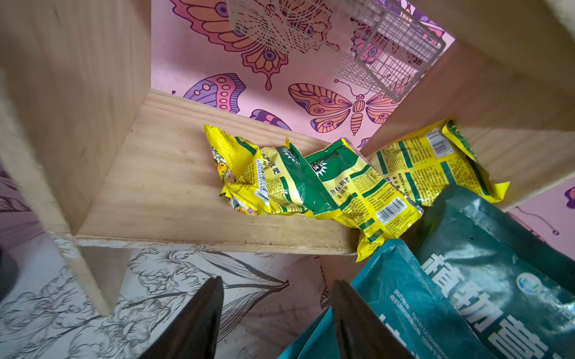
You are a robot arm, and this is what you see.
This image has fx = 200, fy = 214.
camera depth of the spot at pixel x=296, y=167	0.231 meters.
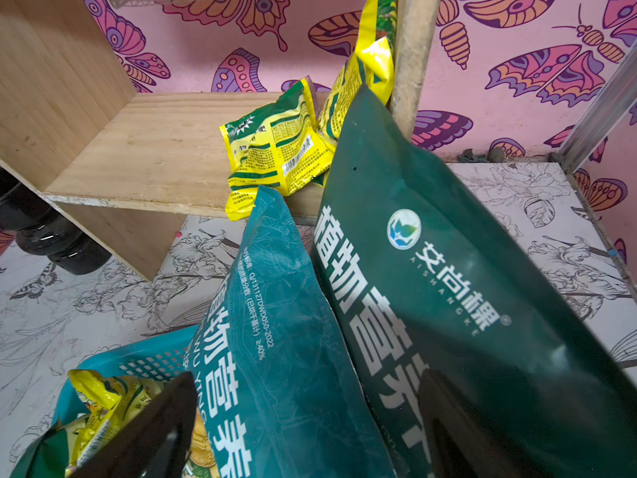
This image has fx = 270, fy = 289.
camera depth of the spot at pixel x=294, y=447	0.137 meters.
